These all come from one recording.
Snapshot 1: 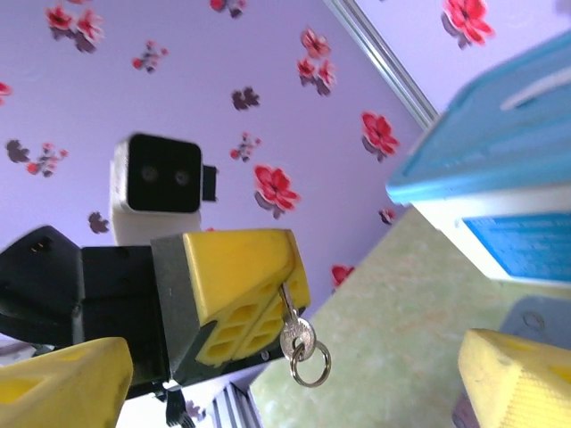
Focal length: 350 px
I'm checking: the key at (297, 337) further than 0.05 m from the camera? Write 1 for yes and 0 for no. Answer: 1
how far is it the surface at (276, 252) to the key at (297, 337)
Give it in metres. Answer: About 0.030 m
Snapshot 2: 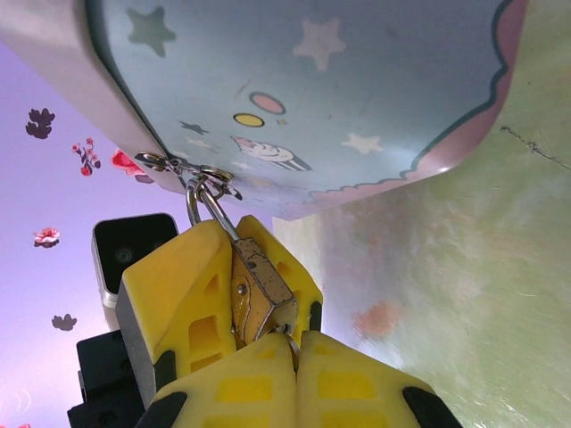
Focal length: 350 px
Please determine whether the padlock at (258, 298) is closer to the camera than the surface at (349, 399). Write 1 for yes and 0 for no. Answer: 0
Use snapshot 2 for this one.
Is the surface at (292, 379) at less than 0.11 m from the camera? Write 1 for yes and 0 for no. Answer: 1
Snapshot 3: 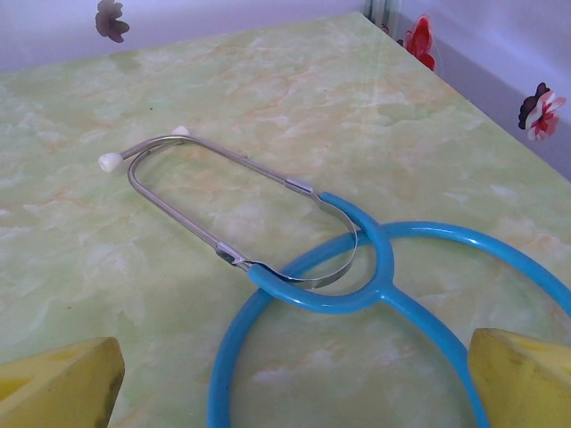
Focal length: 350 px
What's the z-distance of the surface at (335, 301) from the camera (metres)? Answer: About 0.153 m
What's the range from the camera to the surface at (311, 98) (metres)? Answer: About 0.289 m
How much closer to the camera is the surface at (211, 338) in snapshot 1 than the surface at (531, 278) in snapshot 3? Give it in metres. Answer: 0.038 m
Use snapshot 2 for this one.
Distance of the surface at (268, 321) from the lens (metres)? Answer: About 0.087 m
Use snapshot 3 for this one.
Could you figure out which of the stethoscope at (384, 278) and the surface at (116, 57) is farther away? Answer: The surface at (116, 57)
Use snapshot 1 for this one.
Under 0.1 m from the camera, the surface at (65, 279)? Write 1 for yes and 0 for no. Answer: 0
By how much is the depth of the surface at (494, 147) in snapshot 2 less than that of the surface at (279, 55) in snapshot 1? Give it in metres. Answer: 0.615 m
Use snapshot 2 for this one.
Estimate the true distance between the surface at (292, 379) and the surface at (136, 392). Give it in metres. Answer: About 0.098 m
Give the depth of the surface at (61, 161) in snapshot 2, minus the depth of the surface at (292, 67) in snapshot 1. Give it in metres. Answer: -0.097 m
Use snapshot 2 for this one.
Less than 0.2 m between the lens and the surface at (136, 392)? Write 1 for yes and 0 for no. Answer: 1
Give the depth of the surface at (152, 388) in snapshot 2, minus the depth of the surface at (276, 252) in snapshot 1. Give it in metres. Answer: -0.024 m
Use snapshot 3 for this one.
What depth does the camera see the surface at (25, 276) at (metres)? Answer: About 0.186 m
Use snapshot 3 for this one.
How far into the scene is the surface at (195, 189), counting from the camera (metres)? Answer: About 0.224 m
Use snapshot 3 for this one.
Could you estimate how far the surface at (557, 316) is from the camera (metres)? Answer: About 0.157 m
